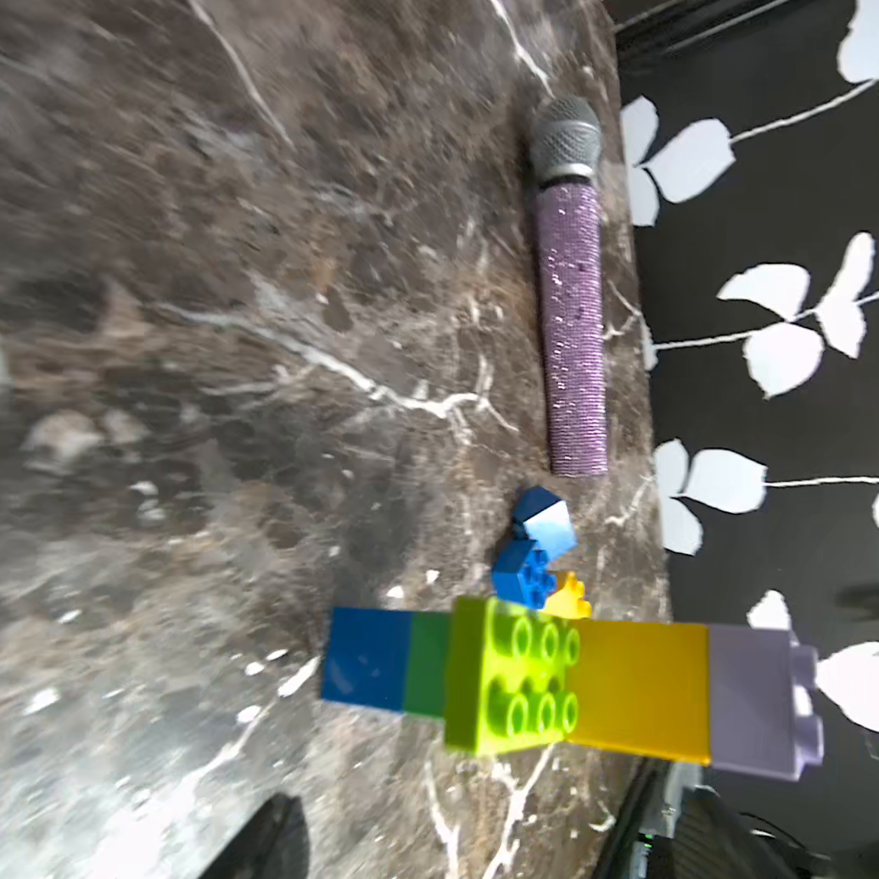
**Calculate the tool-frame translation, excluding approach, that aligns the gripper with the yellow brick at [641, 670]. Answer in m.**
right: 0.042 m, down: 0.021 m

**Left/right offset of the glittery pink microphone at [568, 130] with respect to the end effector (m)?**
right: 0.056 m

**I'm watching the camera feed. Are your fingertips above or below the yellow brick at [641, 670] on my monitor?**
below

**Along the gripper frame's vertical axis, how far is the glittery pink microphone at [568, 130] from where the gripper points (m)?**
up: 0.117 m

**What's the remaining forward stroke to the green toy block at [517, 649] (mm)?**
42 mm

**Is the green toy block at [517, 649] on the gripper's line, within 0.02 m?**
yes

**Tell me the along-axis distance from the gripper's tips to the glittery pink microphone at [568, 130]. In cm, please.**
37.1 cm

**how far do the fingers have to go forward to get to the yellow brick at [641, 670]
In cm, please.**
5.3 cm

